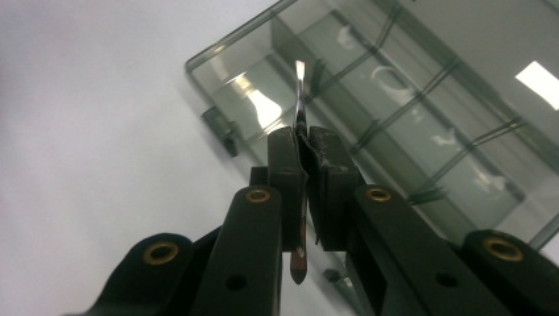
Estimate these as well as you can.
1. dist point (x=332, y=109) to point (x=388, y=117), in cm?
About 3.9 cm
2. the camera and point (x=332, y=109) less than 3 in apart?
No
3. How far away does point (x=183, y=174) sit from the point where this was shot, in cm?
About 19.2 cm
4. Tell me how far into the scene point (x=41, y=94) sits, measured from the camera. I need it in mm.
About 208 mm
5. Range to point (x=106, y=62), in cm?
About 21.5 cm
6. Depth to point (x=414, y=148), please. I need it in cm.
About 19.3 cm
